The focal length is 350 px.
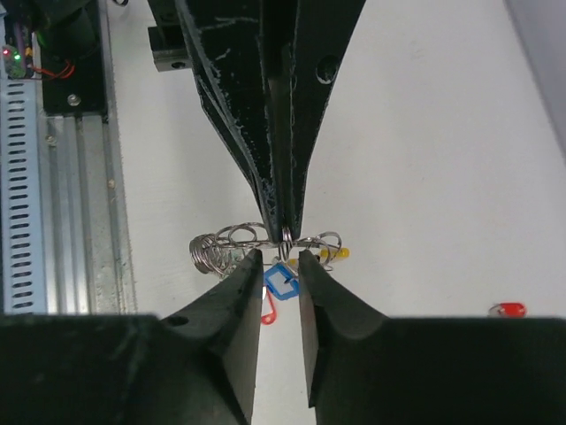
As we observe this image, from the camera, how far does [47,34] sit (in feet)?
1.269

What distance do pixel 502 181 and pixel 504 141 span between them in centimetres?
7.3

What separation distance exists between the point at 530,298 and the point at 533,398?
0.592 metres

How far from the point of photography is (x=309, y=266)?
122 millimetres

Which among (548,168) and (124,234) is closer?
(124,234)

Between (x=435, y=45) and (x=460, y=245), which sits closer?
(x=460, y=245)

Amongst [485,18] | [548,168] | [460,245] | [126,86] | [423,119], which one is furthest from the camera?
[485,18]

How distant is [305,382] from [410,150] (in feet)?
1.170

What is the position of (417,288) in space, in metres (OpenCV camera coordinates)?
(0.181, 0.099, 0.466)

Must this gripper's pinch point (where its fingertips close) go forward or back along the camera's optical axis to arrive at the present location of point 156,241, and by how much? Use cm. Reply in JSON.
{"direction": "forward", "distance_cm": 25.6}

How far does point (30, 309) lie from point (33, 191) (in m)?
0.131

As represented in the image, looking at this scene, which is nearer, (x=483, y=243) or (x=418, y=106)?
(x=483, y=243)

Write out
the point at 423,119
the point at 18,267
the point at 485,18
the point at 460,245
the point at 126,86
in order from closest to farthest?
the point at 18,267
the point at 126,86
the point at 460,245
the point at 423,119
the point at 485,18

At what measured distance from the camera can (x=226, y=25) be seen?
3.58 inches

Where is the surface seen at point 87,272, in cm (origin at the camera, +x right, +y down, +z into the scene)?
(-22.1, 6.4, 38.3)

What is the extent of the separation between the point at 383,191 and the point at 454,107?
0.209 meters

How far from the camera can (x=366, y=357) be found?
47 millimetres

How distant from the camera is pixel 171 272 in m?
0.401

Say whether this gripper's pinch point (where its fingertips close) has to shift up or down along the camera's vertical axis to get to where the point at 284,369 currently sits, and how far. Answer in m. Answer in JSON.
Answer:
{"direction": "down", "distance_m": 0.164}

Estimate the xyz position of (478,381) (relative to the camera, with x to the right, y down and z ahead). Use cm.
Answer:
(1.7, 1.5, 3.0)

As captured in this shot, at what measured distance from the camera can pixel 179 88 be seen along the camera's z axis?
0.460m

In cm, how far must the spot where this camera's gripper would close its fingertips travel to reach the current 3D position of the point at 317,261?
2.6

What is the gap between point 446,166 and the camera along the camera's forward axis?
0.526 metres

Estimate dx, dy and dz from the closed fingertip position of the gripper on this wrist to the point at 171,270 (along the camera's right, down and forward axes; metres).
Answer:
(-0.131, 0.047, 0.252)

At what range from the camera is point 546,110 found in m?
0.608

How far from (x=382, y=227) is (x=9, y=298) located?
1.468ft

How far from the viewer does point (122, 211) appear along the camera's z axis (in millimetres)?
407
